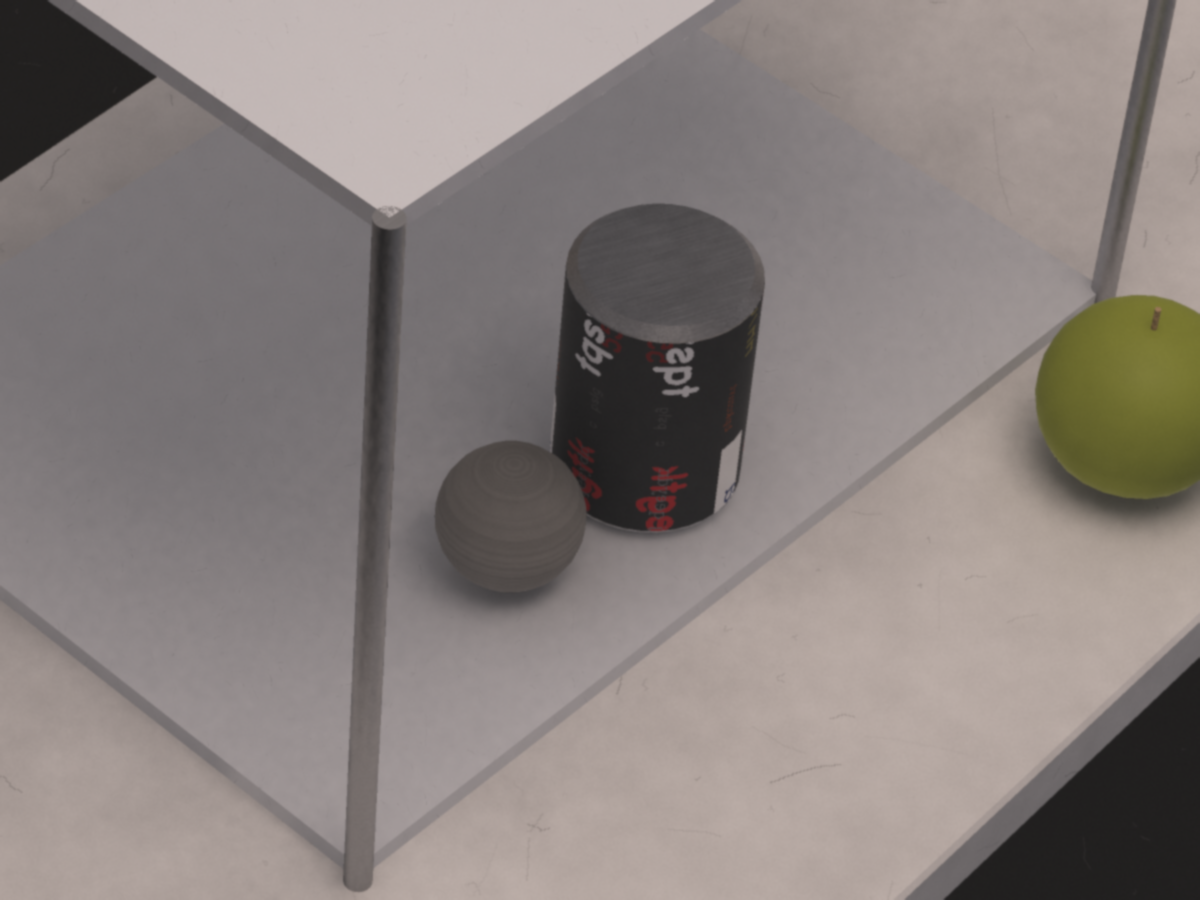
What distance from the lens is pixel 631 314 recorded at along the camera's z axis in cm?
166.2

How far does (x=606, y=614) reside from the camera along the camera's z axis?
1.707m

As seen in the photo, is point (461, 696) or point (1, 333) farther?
point (1, 333)

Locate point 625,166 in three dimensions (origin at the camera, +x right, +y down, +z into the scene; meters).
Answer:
(0.011, -0.117, 1.883)

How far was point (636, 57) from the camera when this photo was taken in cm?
145.4

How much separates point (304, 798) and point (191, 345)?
0.773 feet

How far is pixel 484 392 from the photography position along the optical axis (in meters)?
1.785

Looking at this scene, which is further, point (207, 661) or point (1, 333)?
point (1, 333)

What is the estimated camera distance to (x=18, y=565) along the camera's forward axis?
5.590 ft

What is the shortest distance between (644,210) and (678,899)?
0.262 metres

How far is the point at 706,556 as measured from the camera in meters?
1.731

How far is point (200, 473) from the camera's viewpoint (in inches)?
68.64

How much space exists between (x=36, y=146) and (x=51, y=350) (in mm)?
1396

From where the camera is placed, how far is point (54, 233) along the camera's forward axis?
183.1cm

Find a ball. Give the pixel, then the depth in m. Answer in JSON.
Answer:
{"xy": [510, 516], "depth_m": 1.671}

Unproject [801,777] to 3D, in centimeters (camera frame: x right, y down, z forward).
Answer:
(7.4, 12.0, 166.8)

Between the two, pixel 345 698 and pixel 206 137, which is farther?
pixel 206 137

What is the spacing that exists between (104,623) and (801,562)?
268 mm
